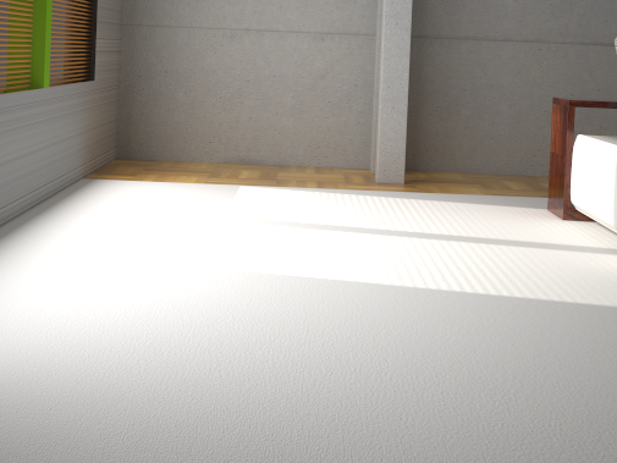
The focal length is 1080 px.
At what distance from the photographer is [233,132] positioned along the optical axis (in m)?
8.75

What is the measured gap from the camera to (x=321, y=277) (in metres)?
4.57

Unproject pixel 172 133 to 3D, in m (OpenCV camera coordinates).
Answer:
(-1.10, -0.79, 8.75)

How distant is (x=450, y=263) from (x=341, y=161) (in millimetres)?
3886

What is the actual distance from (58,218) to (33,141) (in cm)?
50

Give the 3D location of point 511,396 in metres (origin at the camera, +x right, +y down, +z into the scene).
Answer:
(0.57, 0.46, 3.12)

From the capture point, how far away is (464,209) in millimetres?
6738

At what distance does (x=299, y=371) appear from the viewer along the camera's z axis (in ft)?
10.7

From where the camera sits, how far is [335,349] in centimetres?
351

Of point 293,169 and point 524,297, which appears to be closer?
point 524,297

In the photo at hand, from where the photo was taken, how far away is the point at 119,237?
17.3 ft

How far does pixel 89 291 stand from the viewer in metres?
4.15

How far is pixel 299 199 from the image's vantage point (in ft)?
22.5

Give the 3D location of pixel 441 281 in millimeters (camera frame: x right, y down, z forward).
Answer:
(558, 205, 4599)

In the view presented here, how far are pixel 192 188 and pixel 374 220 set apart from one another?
1531 mm

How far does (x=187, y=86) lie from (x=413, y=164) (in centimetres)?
195

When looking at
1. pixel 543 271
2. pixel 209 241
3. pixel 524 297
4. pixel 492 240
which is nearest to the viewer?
pixel 524 297

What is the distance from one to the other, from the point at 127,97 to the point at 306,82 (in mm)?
1453

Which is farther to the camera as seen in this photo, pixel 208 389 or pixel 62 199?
pixel 62 199

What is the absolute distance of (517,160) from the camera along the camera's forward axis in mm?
8818

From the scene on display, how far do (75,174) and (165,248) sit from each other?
7.61 ft

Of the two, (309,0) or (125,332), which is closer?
(125,332)

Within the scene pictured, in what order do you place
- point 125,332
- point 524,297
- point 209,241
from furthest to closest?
point 209,241 > point 524,297 > point 125,332
